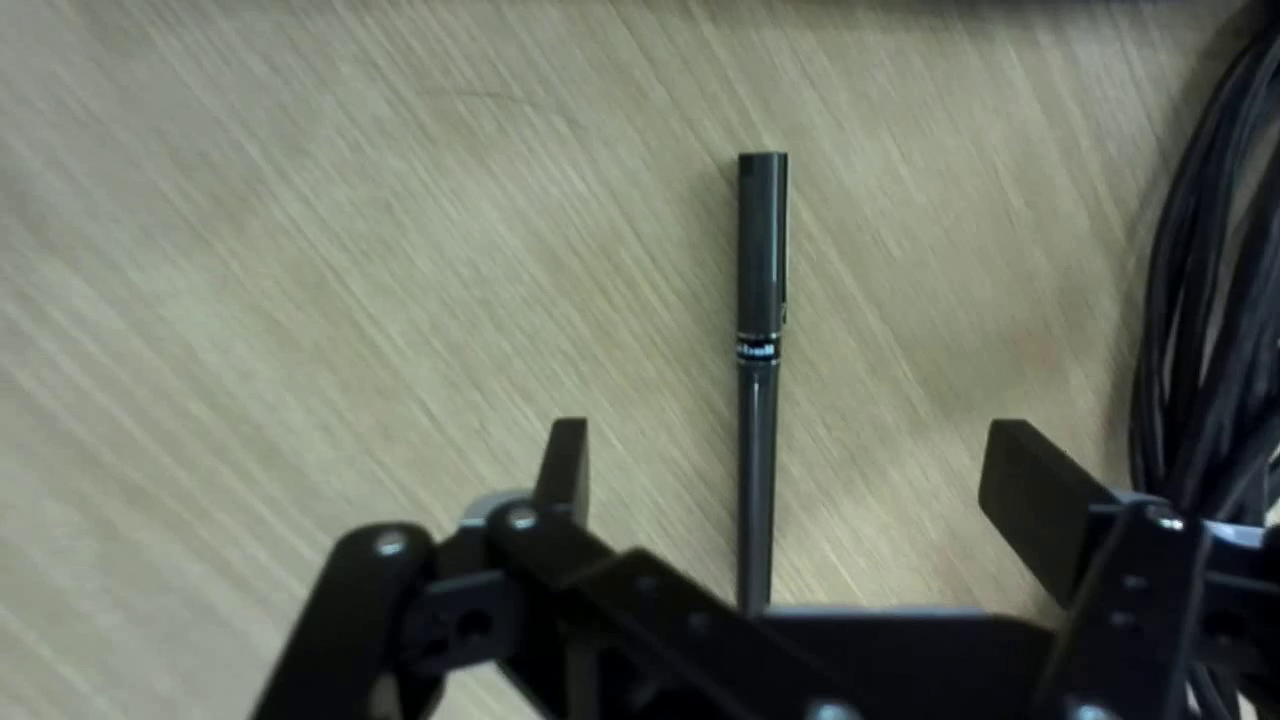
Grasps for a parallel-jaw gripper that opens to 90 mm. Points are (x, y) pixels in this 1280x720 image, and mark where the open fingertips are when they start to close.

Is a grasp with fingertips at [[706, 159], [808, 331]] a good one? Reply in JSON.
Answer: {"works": false, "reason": "slips"}

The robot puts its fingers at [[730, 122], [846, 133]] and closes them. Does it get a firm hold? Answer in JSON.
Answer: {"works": false, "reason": "slips"}

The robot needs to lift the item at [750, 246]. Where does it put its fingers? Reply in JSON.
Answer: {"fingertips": [[695, 372], [811, 368]]}

